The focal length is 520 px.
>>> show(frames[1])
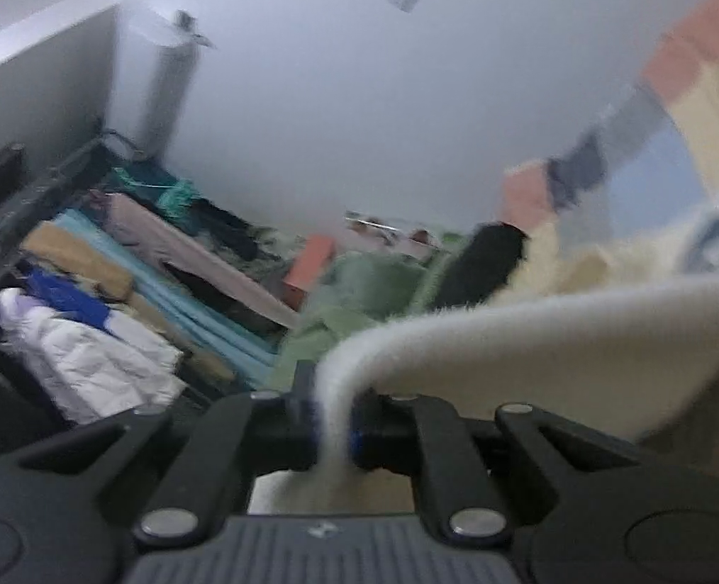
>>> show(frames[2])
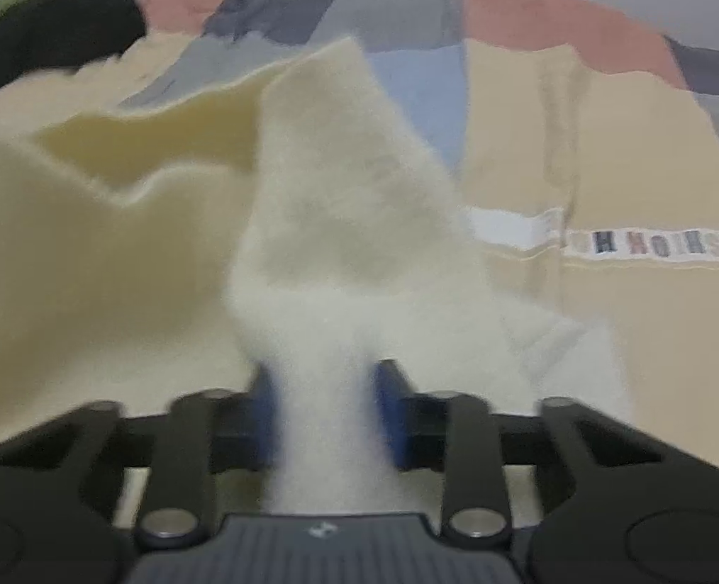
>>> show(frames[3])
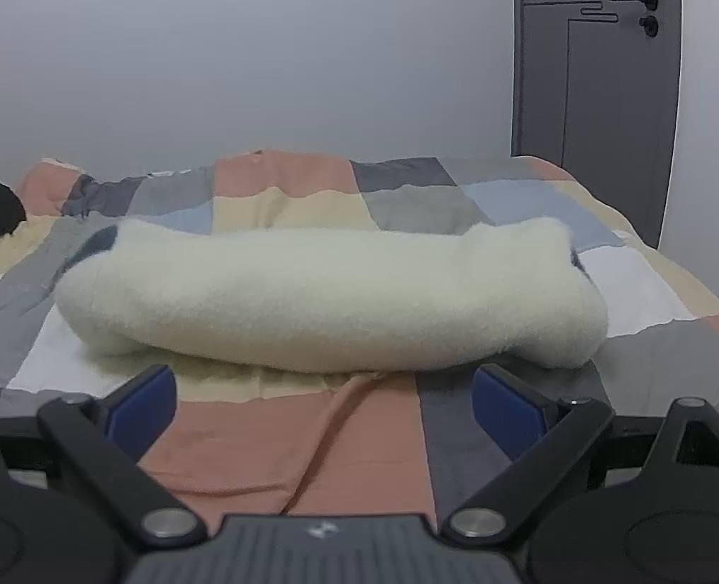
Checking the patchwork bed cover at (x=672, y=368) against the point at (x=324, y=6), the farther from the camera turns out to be the point at (x=324, y=6).
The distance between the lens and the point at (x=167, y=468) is twenty-six centimetres.
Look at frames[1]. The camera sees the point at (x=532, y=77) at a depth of one hundred sixty-nine centimetres.
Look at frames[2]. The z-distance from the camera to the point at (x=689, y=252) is twenty-five centimetres.
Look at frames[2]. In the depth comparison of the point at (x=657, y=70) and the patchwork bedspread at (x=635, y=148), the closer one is the patchwork bedspread at (x=635, y=148).
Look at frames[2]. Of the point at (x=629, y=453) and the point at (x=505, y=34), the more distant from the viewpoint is the point at (x=505, y=34).
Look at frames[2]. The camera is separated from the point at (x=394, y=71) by forty-two centimetres.
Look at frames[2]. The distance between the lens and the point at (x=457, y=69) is forty centimetres.
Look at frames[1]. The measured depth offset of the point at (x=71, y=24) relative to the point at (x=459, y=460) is one hundred seventy-three centimetres.
